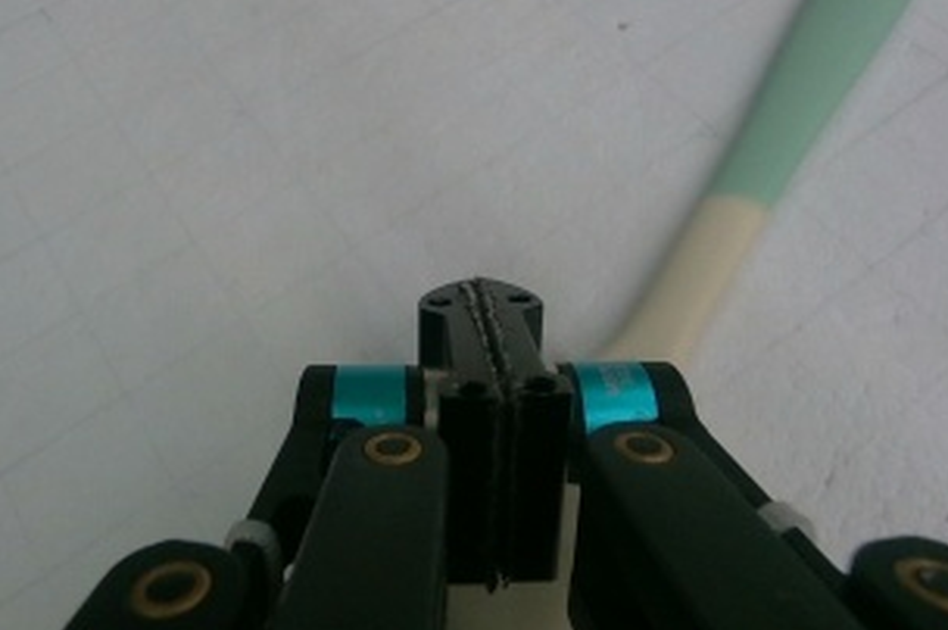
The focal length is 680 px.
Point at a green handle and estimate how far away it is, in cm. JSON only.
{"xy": [852, 7], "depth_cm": 13.8}
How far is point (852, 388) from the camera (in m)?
0.11
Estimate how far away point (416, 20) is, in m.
0.14
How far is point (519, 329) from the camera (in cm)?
8.5
